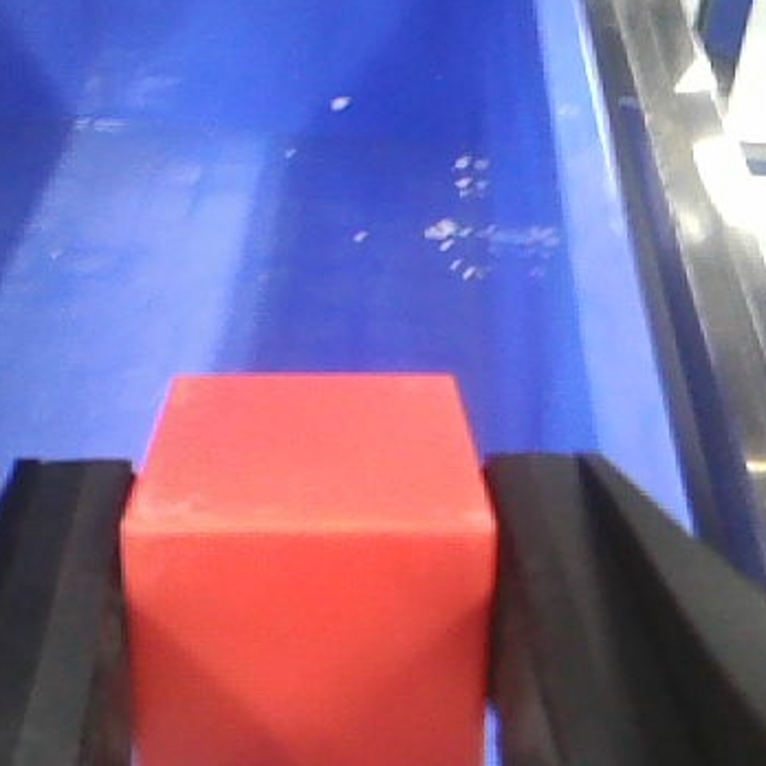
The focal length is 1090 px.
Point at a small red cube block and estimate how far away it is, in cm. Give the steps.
Pixel: (311, 516)
Endpoints: (124, 587), (494, 587)
Apparent size = 494 - 124 = 370 px
True size ≈ 3.1 cm
Depth = focal length · true size / apparent size = 1090 · 3.1 / 370 = 9.1 cm
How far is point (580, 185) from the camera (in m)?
0.34
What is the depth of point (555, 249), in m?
0.35
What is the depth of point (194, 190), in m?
0.60
